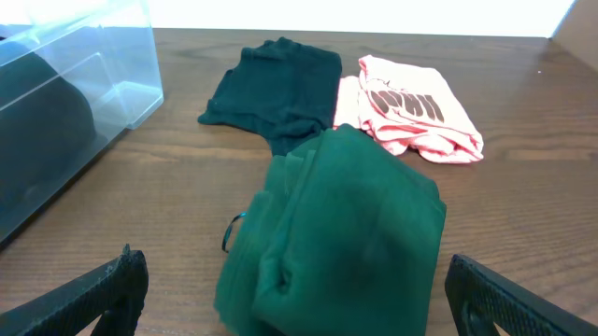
> The container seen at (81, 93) — how much sideways and how much up or down to line up? Round it.
left by 18 centimetres and up by 2 centimetres
> In gripper-forward terms, how far away is the container from the tips? Round it.
18 centimetres
> Tell me whether the black garment seen at (273, 101) or the green garment seen at (329, 269) is closer to the end effector's fingertips.
the green garment
> How close are the fingertips to the pink garment seen at (397, 103), distance-wise? Round it.
27 centimetres
